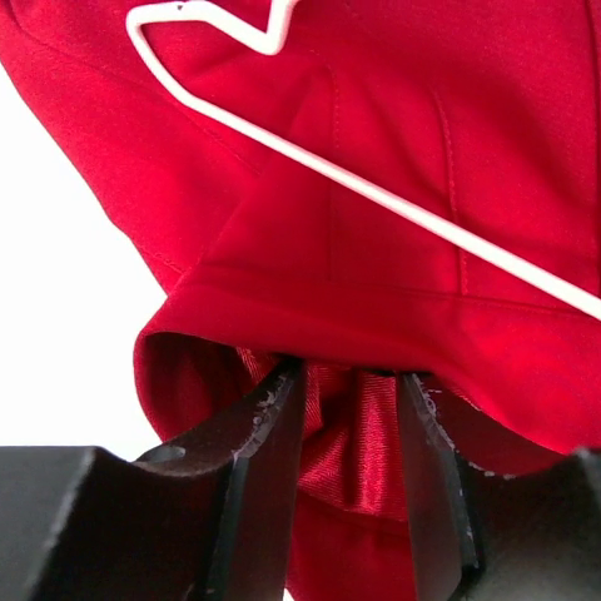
Along the tool's pointing axis, how far past the tip is the red fabric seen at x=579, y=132? Use metres. Answer in a sentence.
Answer: The along-axis distance from the fingertips to the red fabric works out to 0.026 m.
Tell me whether the red fabric sits left of the fingers.
Answer: Nope
